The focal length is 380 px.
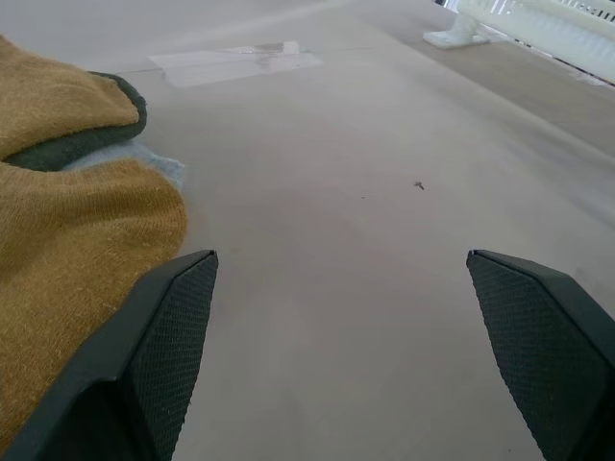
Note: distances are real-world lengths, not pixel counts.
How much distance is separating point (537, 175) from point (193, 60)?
310mm

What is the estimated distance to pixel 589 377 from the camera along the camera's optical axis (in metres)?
0.060

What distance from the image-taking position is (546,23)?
405mm

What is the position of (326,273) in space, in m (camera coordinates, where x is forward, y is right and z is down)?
(0.185, 0.008, 0.020)

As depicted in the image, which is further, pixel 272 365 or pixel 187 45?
pixel 187 45

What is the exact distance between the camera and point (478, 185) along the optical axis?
10.80 inches

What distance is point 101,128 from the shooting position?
0.191 metres

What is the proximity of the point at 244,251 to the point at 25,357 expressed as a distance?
0.330 ft

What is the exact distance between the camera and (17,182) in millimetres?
134

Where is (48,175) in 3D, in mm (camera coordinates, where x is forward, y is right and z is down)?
(145, -101, -22)

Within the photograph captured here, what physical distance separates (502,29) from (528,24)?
0.100 ft

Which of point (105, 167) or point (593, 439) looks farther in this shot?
point (105, 167)

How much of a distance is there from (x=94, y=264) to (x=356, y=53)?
0.396m

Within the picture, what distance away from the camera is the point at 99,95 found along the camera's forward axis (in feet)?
0.647

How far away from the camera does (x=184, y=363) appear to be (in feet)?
0.256

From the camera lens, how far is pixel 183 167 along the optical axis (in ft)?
0.675

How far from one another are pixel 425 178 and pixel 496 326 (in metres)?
0.190

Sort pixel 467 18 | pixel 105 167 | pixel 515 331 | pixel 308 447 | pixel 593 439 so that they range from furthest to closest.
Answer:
pixel 467 18
pixel 105 167
pixel 308 447
pixel 515 331
pixel 593 439

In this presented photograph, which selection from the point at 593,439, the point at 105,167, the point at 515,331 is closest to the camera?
the point at 593,439

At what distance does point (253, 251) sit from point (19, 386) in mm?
108

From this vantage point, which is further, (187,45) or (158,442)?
(187,45)

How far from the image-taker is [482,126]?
14.05 inches

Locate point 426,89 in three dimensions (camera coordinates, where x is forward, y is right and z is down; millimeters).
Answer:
(396, 122, -150)
